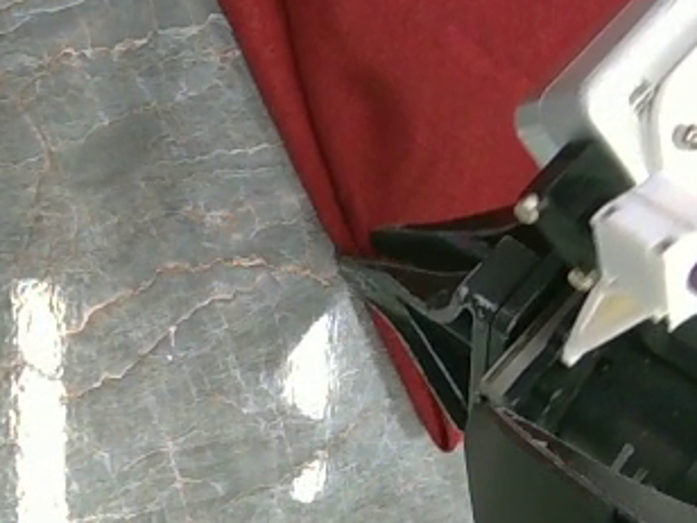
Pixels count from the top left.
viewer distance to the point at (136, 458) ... 0.30 m
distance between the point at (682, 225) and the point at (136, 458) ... 0.20 m
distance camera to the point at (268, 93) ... 0.31 m
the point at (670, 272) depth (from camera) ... 0.17 m
